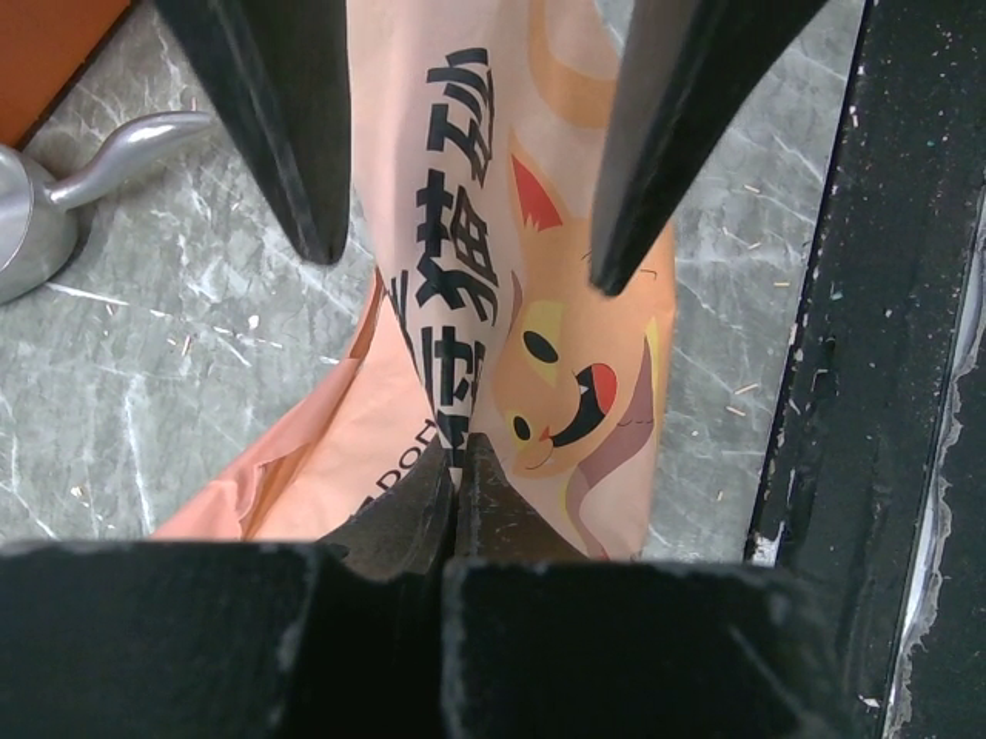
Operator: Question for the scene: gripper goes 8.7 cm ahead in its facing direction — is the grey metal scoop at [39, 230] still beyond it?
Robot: Yes
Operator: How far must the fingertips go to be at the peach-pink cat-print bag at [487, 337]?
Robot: About 4.0 cm
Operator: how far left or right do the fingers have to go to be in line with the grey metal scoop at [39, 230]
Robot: Left by 22.3 cm
